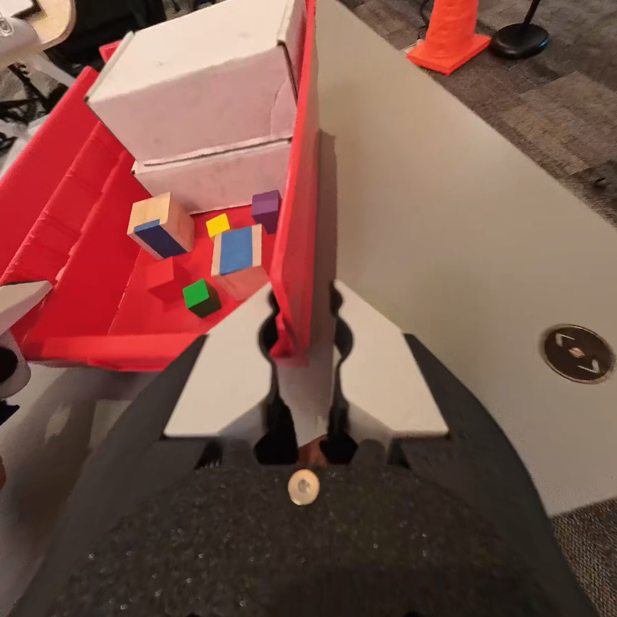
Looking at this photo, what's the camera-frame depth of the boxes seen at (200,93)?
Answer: 181mm or so.
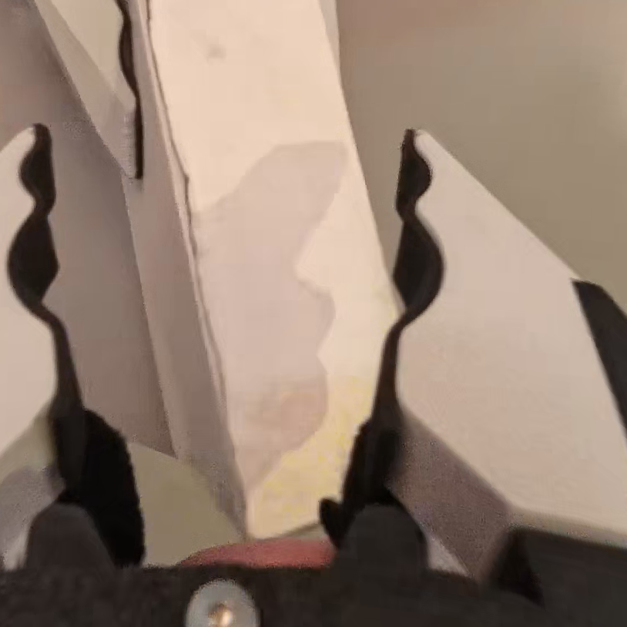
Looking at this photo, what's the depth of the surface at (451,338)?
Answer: 85mm or so.
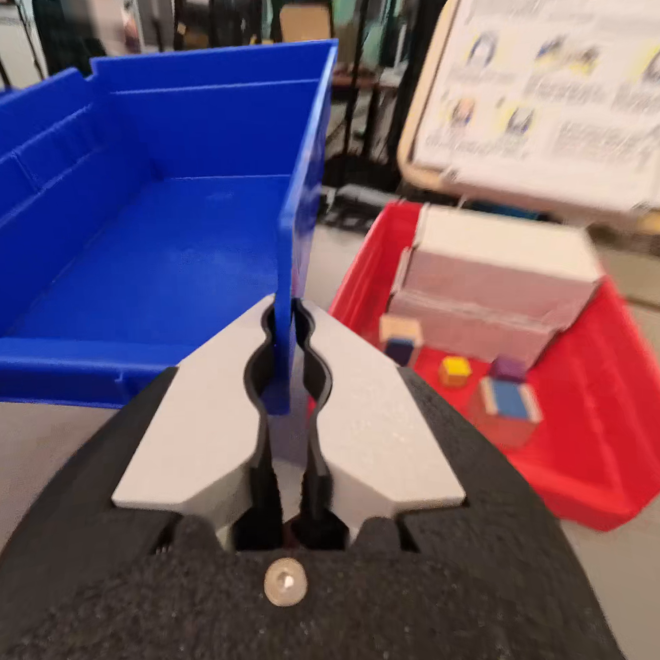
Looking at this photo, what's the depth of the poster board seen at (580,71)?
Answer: 430mm or so.
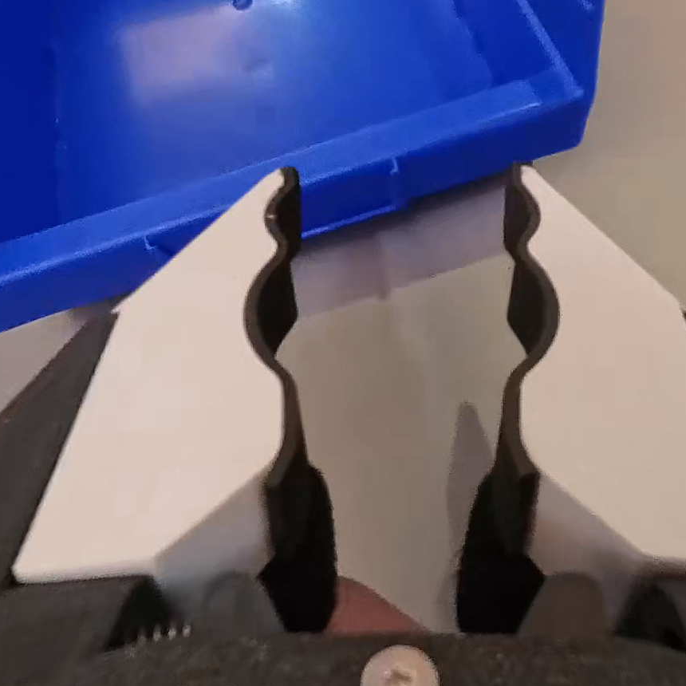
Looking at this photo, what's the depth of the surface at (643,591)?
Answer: 65mm or so.
